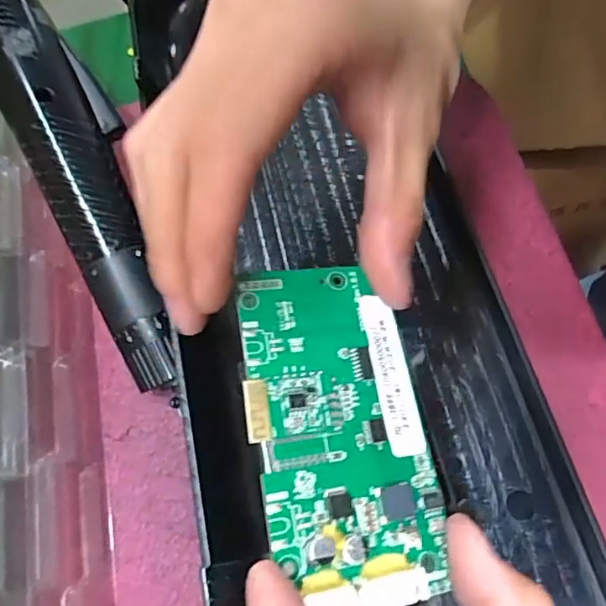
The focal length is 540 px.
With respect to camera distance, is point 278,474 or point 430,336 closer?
point 278,474

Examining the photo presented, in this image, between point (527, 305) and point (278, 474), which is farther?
point (527, 305)

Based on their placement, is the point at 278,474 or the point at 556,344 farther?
the point at 556,344

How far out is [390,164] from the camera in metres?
0.158

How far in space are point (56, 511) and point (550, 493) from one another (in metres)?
0.202

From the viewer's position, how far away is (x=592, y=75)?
0.467 metres

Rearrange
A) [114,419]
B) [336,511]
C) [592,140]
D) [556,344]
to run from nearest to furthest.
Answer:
1. [336,511]
2. [556,344]
3. [114,419]
4. [592,140]

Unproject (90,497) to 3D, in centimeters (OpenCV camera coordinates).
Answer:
(-9.7, 8.9, 25.8)

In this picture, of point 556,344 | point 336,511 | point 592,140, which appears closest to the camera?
point 336,511

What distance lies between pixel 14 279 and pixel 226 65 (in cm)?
16.8

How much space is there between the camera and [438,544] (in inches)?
5.56

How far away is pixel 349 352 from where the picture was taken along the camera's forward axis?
15.9 cm

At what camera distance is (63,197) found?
0.251 m

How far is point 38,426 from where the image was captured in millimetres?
237

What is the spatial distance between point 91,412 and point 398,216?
0.617 ft

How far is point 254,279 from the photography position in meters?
0.164

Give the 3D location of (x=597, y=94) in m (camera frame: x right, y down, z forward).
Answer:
(0.274, -0.194, 0.481)

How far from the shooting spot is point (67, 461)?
0.244 m

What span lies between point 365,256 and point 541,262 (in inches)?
5.19

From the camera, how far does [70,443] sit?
25.1 cm

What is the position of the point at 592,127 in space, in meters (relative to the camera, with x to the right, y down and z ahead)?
(0.284, -0.172, 0.507)

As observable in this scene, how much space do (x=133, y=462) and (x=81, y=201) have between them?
0.121 meters

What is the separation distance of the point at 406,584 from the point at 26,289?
0.215m
